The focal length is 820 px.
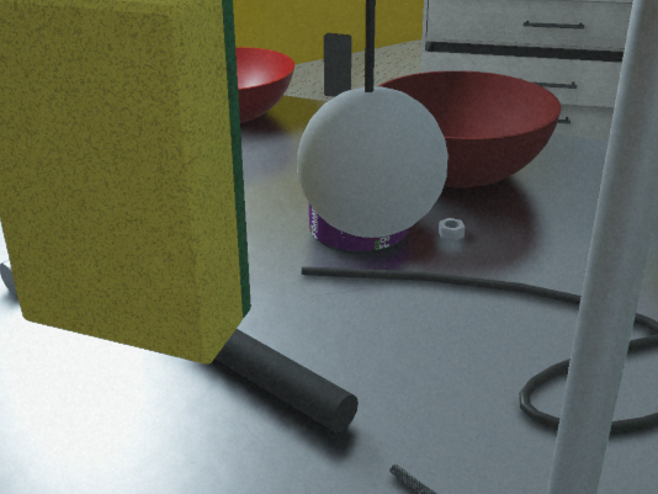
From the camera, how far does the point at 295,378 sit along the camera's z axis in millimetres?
500

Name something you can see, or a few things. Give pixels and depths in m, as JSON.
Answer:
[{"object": "bowl", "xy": [482, 116], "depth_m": 0.847}]

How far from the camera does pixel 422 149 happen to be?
219 millimetres

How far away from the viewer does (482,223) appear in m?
0.715

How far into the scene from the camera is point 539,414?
0.500 metres

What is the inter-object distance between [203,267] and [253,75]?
77.5 cm

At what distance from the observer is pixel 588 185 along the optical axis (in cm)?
77.6

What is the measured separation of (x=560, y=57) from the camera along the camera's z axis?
7.948ft

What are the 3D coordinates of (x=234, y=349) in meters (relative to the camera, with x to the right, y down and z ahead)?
(-0.061, 0.066, 0.528)

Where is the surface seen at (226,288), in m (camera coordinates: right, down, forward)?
(-0.032, 0.013, 0.257)

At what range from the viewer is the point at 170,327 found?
0.829ft

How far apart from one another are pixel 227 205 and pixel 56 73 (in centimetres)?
6.2

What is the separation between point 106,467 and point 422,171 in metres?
0.328

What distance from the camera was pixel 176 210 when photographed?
229 mm
